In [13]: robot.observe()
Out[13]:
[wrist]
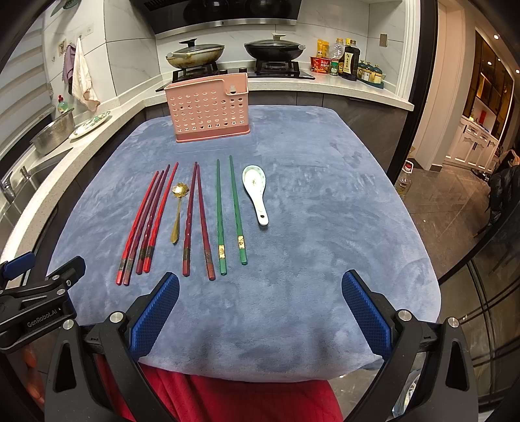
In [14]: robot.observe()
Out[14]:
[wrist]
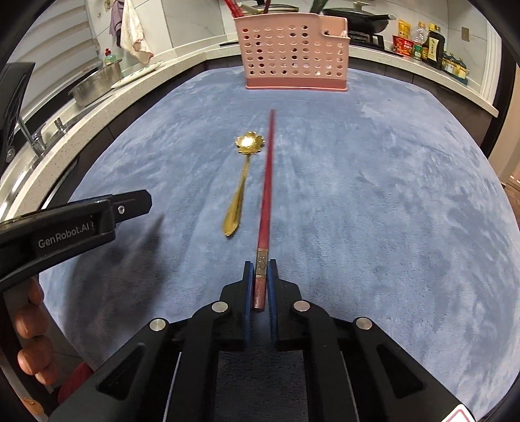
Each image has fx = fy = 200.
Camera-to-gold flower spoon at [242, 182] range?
17.4 cm
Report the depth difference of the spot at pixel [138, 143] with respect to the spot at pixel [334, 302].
14.8 cm
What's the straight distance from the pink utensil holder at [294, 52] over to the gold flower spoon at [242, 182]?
25.4 cm
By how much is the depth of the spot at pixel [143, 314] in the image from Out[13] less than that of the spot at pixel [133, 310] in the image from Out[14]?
4.8 cm
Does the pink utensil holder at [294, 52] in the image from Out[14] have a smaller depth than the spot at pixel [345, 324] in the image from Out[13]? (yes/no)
no
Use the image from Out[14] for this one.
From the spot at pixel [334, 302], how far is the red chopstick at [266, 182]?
11.0 cm
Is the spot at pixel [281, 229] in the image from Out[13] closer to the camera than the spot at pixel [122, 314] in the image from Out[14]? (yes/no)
no
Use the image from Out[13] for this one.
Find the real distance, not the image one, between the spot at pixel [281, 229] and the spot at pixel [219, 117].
30.7 cm
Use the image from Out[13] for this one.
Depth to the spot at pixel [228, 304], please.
20.8 cm
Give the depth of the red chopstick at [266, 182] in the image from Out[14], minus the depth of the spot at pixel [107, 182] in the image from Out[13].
-19.2 cm
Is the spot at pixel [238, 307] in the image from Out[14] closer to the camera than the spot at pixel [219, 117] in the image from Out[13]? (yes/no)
yes
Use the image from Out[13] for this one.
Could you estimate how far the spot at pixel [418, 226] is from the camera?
121.8 cm
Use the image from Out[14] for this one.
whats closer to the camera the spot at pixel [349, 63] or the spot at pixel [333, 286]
the spot at pixel [333, 286]
